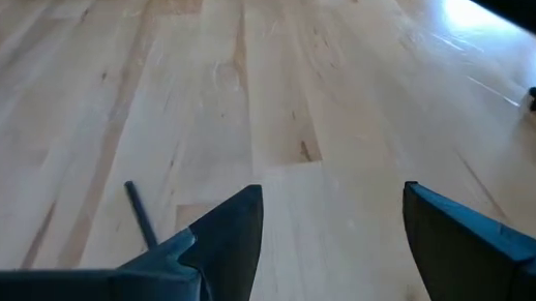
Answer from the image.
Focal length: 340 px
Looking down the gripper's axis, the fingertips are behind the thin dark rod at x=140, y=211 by 6.2 centimetres.
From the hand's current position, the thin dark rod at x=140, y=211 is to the left.
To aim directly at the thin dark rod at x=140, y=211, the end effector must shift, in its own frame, down.
